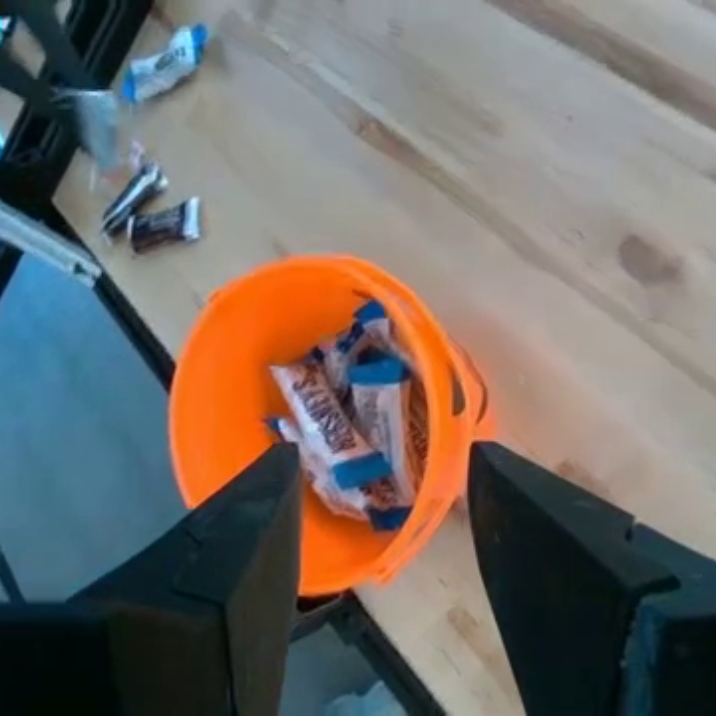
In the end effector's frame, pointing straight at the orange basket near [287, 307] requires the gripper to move down.
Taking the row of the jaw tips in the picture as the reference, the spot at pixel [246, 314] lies above it.
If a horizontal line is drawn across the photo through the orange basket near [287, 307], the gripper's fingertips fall below it.
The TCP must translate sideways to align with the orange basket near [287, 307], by 0.035 metres left.
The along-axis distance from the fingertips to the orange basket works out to 0.227 metres.
